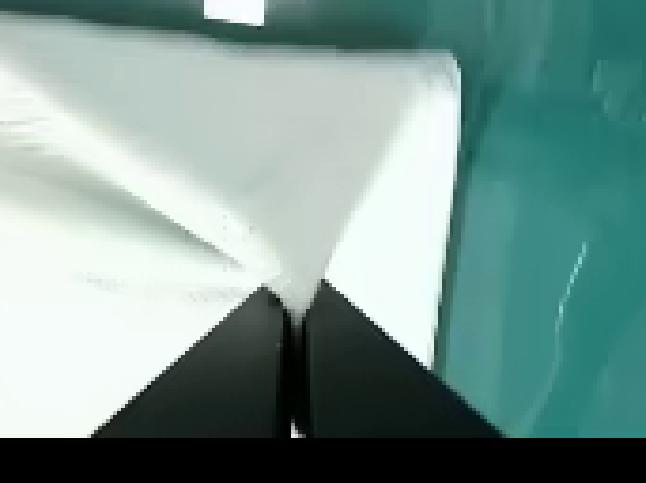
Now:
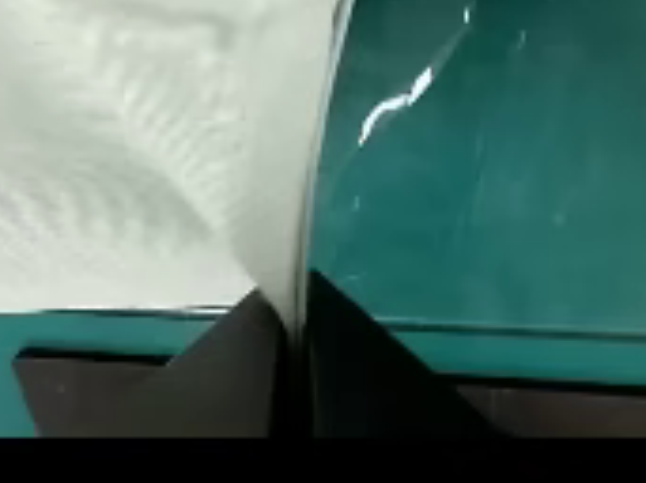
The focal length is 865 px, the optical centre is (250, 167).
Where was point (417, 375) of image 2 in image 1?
on the gripper
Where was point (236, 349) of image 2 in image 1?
on the gripper
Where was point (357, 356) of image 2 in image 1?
on the gripper
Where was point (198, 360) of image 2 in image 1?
on the gripper
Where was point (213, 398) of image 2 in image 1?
on the gripper
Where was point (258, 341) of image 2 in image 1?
on the gripper
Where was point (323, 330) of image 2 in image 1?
on the gripper
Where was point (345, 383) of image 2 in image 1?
on the gripper
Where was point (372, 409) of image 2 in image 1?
on the gripper
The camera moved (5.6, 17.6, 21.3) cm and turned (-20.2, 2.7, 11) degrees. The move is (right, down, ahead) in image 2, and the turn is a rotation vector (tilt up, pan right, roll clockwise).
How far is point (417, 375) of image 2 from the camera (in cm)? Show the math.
Match in image 1: it moves with the camera, so can't triangulate
Estimated depth ≈ 12.2 cm
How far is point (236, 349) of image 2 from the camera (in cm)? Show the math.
Match in image 1: it moves with the camera, so can't triangulate
Estimated depth ≈ 13.0 cm
